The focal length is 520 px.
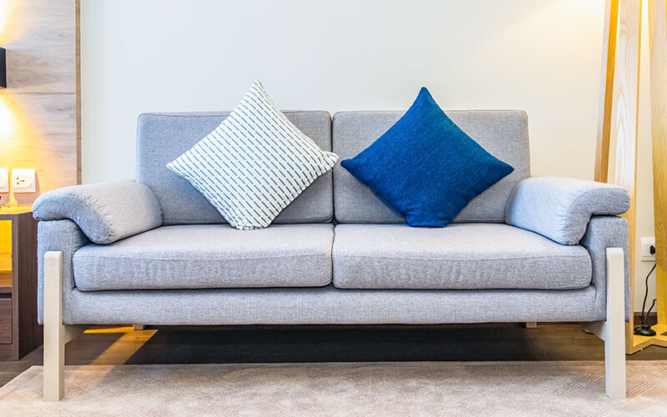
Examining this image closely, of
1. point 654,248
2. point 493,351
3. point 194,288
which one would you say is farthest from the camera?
point 654,248

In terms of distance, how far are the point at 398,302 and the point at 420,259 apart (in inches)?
5.9

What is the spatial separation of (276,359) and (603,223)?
1.21 metres

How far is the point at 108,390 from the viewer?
1.66 m

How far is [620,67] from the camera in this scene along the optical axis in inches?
80.3

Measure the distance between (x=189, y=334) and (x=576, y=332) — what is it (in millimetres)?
1666

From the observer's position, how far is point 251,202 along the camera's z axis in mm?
1979

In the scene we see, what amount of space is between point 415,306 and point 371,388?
31 centimetres

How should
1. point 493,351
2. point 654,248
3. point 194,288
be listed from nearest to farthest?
point 194,288
point 493,351
point 654,248

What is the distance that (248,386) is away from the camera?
1693mm

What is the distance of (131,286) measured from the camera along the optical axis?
1588 mm

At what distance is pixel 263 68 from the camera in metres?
2.51

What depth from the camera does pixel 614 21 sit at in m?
2.19

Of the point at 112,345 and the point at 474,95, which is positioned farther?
the point at 474,95

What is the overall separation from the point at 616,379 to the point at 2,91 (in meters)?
2.73

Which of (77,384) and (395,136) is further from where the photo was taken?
(395,136)

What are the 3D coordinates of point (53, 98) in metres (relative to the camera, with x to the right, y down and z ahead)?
(-1.29, -0.51, 2.43)

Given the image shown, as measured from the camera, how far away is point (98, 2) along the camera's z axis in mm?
2484

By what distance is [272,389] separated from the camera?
166cm

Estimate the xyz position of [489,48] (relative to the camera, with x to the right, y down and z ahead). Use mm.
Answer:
(745, -761, 2502)

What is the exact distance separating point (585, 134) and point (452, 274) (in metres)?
1.38

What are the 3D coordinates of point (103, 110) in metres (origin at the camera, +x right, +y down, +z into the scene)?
(-1.09, -0.47, 2.50)

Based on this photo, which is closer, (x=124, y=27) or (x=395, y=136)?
(x=395, y=136)
